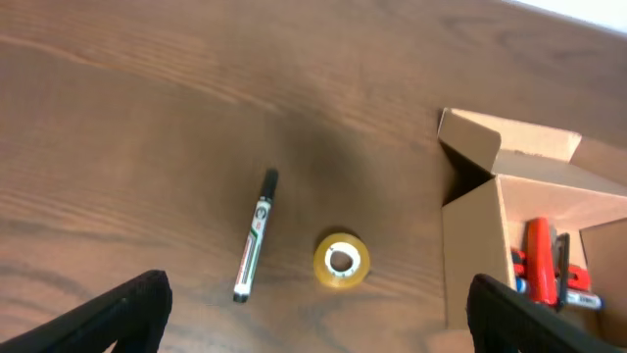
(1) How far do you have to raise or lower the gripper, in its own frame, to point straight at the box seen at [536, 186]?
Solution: down by 2.8 inches
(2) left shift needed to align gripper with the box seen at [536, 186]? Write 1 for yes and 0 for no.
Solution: 0
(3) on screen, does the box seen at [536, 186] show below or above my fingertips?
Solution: above
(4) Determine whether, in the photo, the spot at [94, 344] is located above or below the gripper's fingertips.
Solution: below
